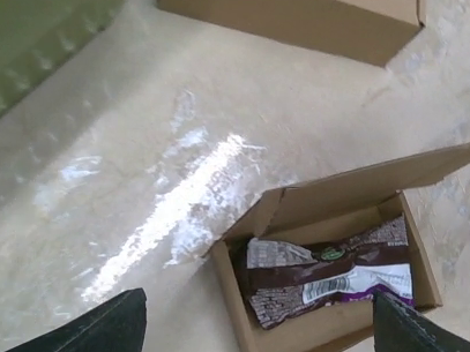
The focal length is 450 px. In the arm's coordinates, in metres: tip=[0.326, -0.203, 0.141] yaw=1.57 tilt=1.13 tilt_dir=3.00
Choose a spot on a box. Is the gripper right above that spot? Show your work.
Box: pixel (340, 0)
Spot straight below the gripper: (202, 321)
Error right in the picture ≈ 0.072 m
Error up in the picture ≈ 0.205 m
Picture right, in the arm's axes = (cos(yaw), sin(yaw)) = (cos(1.57), sin(1.57)) = (0.001, 1.000)
Picture up, in the arm's axes = (-sin(yaw), cos(yaw)) = (-1.000, 0.001)
Move = error right × picture right + error up × picture up = 0.072 × (0.001, 1.000) + 0.205 × (-1.000, 0.001) = (-0.205, 0.072) m
New position = tip + move = (0.326, -0.203) + (-0.205, 0.072) = (0.121, -0.131) m
Distance to move = √((-0.205)² + 0.072²) = 0.217 m
Lined up (within 0.02 m)? 0.217 ≥ 0.02, so no
